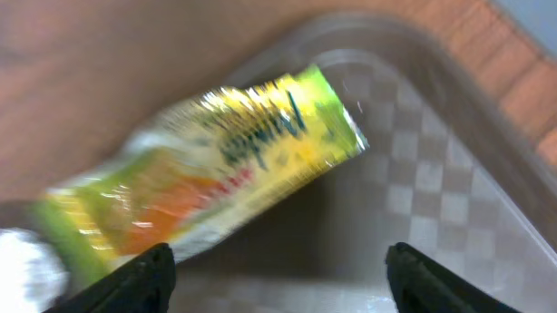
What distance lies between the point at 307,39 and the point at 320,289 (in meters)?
0.11

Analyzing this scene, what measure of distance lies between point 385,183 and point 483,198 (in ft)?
0.13

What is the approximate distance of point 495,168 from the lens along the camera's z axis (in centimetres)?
12.0

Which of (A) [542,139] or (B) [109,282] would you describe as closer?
(B) [109,282]

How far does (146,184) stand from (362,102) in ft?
0.32

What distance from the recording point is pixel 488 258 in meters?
0.12

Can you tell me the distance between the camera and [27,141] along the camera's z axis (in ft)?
0.45

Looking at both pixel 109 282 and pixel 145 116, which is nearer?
pixel 109 282

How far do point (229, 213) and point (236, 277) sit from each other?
3.0 cm

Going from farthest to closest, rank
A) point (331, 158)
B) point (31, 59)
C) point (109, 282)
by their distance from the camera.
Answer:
point (31, 59), point (331, 158), point (109, 282)

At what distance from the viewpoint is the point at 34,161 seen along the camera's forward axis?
0.447 feet

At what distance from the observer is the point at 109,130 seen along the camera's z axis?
134 mm

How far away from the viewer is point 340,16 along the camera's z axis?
0.423ft

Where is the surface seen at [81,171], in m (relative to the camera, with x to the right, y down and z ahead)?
(-0.089, 0.007, 0.132)

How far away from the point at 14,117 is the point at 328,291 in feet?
0.55

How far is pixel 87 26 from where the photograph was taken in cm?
14.3

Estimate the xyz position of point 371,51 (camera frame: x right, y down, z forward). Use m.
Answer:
(0.041, -0.047, 0.130)

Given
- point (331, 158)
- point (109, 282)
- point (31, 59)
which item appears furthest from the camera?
point (31, 59)

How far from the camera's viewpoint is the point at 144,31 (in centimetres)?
14.1

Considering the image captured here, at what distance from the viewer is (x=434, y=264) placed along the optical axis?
0.249ft

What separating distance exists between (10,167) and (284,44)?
13.9 cm

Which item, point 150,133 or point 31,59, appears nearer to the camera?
point 150,133

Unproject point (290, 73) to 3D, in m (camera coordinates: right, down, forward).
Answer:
(0.005, -0.037, 0.131)
